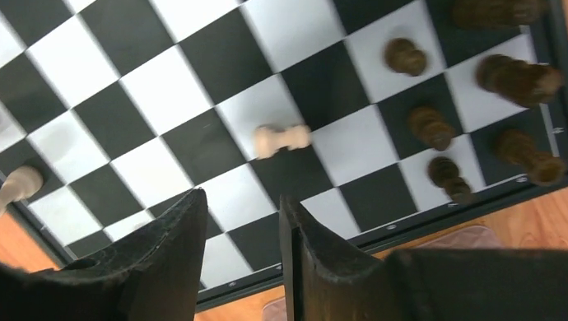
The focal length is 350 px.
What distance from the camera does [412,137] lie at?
0.611 ft

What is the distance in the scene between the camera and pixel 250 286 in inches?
9.15

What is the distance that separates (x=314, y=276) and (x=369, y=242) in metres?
0.162

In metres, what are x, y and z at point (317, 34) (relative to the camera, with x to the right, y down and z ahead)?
(0.015, -0.058, 0.165)

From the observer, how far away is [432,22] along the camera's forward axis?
162 millimetres

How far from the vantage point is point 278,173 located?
0.197m

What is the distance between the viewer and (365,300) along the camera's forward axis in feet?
0.139

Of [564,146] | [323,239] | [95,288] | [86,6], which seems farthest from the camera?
[564,146]

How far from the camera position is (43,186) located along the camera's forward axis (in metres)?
0.205

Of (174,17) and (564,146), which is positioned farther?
(564,146)

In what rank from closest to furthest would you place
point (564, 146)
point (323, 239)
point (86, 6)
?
point (323, 239)
point (86, 6)
point (564, 146)

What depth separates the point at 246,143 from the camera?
18.9cm

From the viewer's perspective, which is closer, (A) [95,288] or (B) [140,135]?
(A) [95,288]

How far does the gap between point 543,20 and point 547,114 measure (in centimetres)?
4.5

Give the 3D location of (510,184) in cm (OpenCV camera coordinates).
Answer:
(12.0, 1.3, 19.7)

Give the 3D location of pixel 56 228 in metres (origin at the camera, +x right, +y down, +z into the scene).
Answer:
(-0.148, 0.044, 0.219)

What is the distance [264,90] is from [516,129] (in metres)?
0.126

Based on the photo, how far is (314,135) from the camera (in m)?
0.186

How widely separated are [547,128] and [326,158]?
108mm

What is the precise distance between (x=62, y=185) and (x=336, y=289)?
21.3cm

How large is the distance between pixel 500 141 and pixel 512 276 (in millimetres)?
172

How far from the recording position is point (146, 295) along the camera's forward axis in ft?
0.225

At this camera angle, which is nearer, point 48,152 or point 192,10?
point 192,10
